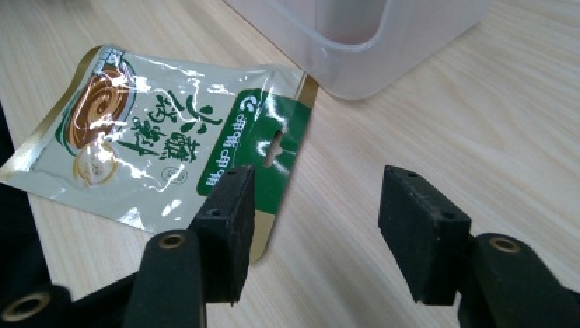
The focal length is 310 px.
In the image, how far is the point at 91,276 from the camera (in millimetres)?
162

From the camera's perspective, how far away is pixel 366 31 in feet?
0.46

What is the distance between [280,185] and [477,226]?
0.10 meters

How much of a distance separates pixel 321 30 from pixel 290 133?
5.8 centimetres

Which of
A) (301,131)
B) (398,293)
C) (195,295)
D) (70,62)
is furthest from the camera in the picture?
(70,62)

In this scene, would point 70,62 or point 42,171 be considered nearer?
point 42,171

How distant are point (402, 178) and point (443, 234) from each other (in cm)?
2.5

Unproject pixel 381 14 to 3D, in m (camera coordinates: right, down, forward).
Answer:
(0.040, -0.066, 0.134)

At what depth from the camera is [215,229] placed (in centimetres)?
7.3

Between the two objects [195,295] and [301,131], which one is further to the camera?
[301,131]

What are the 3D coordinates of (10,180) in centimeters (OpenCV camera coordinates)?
(-18.0, 1.0, 19.2)

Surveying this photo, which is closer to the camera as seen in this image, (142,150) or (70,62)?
(142,150)

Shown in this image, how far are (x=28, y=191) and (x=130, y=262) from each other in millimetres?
92

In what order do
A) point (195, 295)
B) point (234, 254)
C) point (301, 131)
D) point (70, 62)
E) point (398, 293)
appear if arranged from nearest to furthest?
1. point (195, 295)
2. point (234, 254)
3. point (398, 293)
4. point (301, 131)
5. point (70, 62)

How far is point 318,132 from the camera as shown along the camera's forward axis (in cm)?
18.5

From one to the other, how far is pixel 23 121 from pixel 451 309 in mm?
301

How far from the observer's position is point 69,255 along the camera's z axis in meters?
0.17

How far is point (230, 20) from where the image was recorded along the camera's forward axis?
24.5 centimetres

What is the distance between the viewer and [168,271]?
0.196ft

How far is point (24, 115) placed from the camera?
0.23 metres

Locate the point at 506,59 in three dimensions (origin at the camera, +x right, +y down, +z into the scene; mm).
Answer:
(137, -66, 192)

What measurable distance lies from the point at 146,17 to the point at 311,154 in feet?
0.67

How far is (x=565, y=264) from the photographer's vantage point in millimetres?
136
